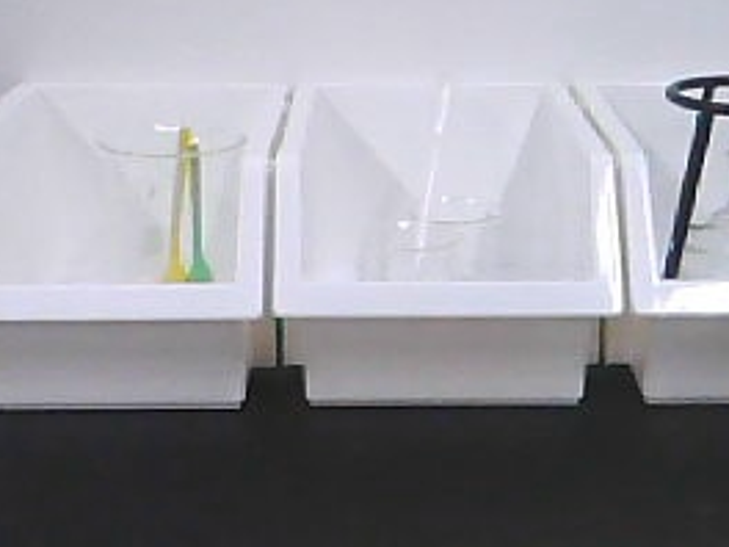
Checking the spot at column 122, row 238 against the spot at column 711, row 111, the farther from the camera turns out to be the spot at column 122, row 238.
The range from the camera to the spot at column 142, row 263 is 0.750 m.
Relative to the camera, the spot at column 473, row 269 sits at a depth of 0.764 m.
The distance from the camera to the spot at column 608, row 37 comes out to 0.793 m.
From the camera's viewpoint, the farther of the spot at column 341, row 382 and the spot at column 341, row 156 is the spot at column 341, row 156.
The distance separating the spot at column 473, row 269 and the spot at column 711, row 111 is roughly 0.171 m.
